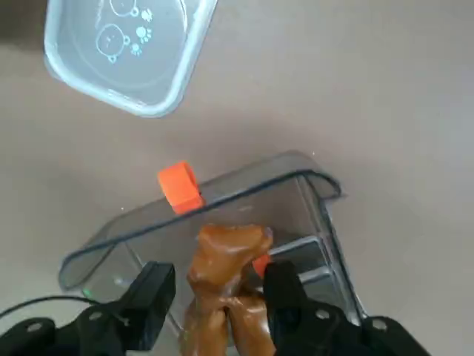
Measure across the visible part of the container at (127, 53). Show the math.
Real size: about 12.2 cm
Edges: (46, 58), (196, 58)
Apparent size = 196 - 46 = 150 px
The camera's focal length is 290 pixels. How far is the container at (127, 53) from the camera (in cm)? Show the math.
Depth = focal length * real size / apparent size = 290 * 12.2 / 150 = 23.6 cm
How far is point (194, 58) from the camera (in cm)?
22.6
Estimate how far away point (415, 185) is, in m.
0.257
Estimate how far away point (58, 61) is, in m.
0.230
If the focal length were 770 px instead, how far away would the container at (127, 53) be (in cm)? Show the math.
Depth = focal length * real size / apparent size = 770 * 12.2 / 150 = 62.6 cm
